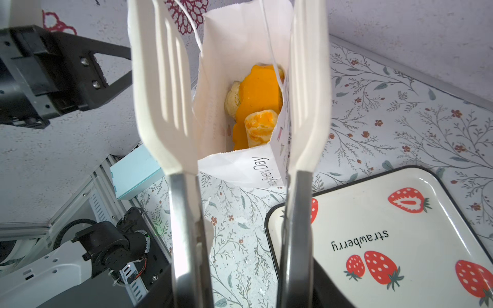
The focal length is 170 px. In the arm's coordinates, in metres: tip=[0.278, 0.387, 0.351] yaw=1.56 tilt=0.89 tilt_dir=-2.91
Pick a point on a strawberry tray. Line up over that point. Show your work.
Strawberry tray: pixel (399, 251)
Spot straight below the gripper: (242, 248)
Offset right in the picture ≈ 0.211 m
Offset up in the picture ≈ -0.035 m
Picture right, in the arm's axes = (cos(yaw), sin(yaw)) = (cos(1.56), sin(1.56)) = (0.011, 1.000)
Picture up, in the arm's axes = (-sin(yaw), cos(yaw)) = (-1.000, 0.011)
Move = offset right * picture right + offset up * picture up = 0.211 * (0.011, 1.000) + (-0.035) * (-1.000, 0.011) = (0.037, 0.211) m
Target = tip + move = (0.278, 0.387) + (0.037, 0.211) = (0.315, 0.598) m
Length of the move = sqrt(0.037^2 + 0.211^2) = 0.214 m
Lined up to begin with (within 0.02 m)? 0.214 >= 0.02, so no
